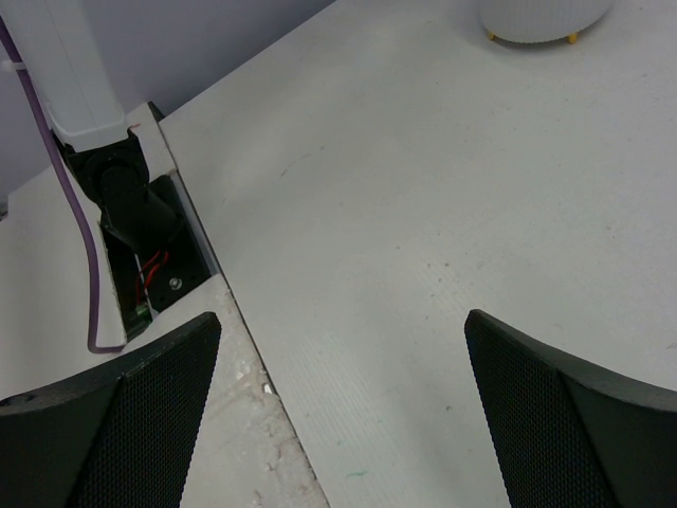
Sideways, where's the tub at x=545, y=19 compared to the fingertips?
Answer: 201 mm right
How far forward is the tub, measured from the fingertips along where the gripper points?
Answer: 370 mm
